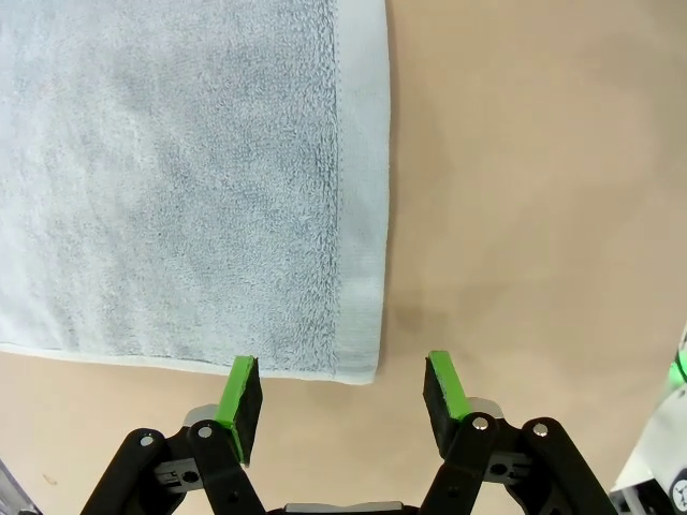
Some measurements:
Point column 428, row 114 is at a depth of 5 inches.
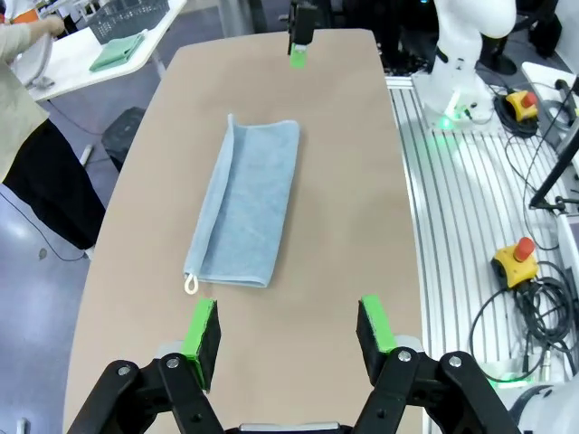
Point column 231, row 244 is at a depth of 21 inches.
